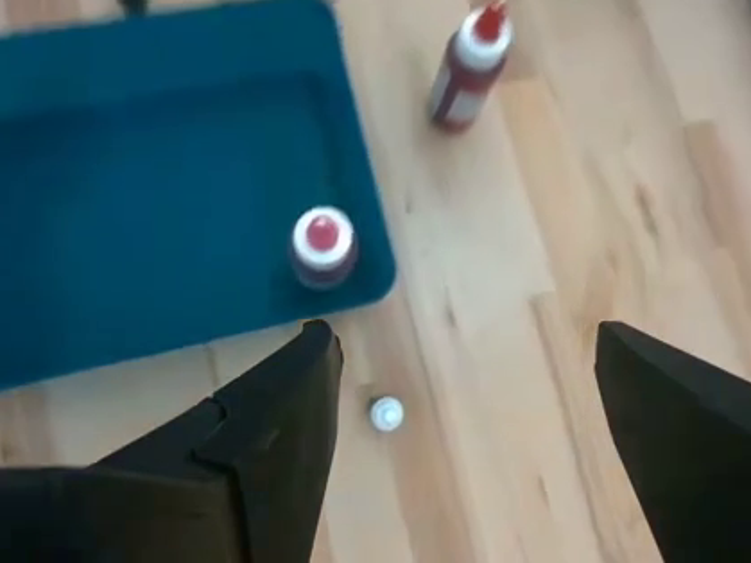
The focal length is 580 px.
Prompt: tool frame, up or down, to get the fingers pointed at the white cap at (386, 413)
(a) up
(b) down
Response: (b)

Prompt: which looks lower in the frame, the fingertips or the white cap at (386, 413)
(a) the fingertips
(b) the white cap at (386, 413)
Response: (b)

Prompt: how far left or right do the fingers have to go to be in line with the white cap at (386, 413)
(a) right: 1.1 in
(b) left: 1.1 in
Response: (b)

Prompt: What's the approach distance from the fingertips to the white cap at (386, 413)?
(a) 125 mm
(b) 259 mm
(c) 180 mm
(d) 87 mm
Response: (c)

